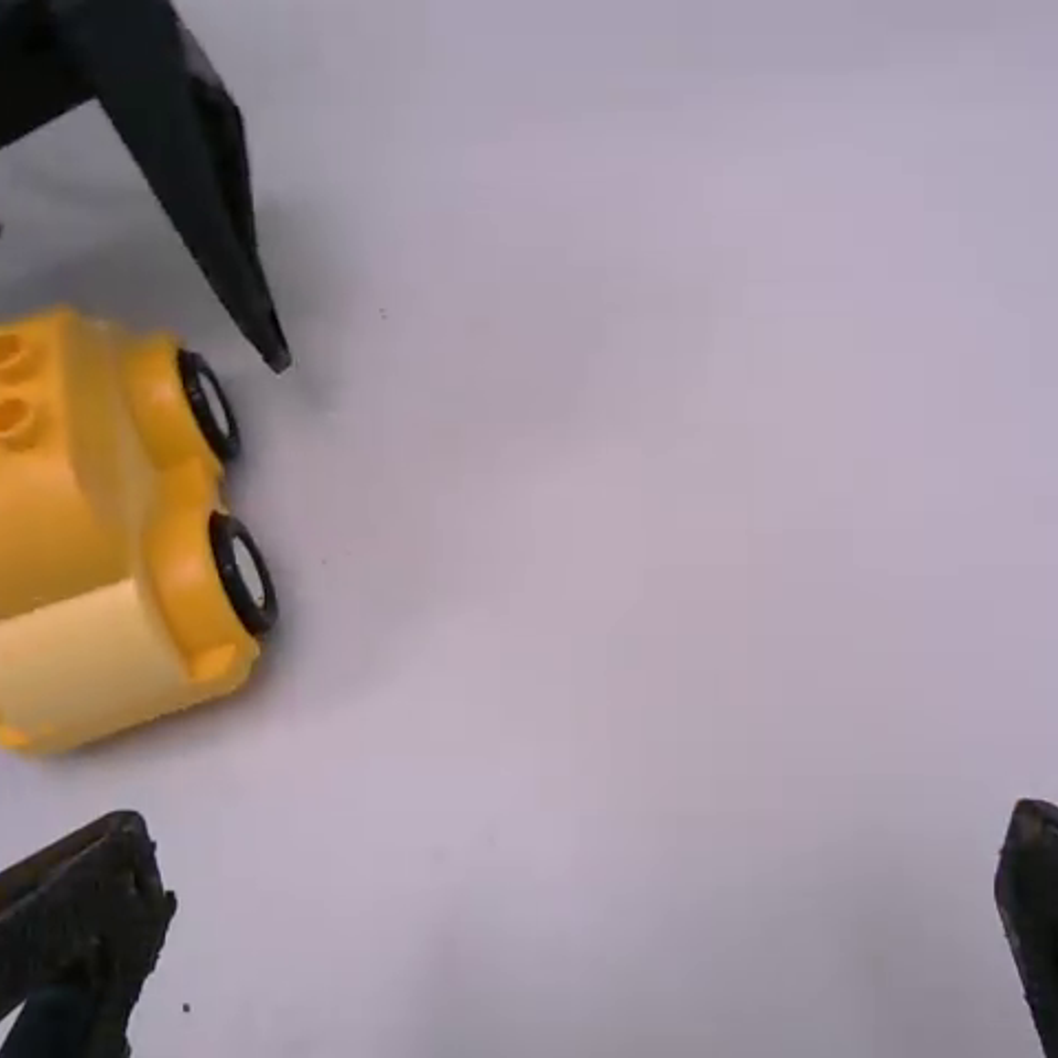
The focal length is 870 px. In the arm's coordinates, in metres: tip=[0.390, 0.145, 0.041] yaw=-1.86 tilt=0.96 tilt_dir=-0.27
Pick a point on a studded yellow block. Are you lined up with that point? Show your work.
Studded yellow block: at (54, 474)
Where the gripper would land if lowered vertically: (594, 924)
Gap right in the image ≈ -0.091 m
Gap up in the image ≈ 0.067 m
Image right, in the arm's axes = (cos(yaw), sin(yaw)) = (cos(-1.86), sin(-1.86)) = (-0.285, -0.958)
Image up, in the arm's axes = (-sin(yaw), cos(yaw)) = (0.958, -0.285)
Move = gap right × image right + gap up × image up = -0.091 × (-0.285, -0.958) + 0.067 × (0.958, -0.285) = (0.090, 0.068) m
Target = tip + move = (0.390, 0.145) + (0.090, 0.068) = (0.480, 0.213) m
Distance to move = √(0.090² + 0.068²) = 0.113 m
Lined up (within 0.02 m)? 0.113 ≥ 0.02, so no
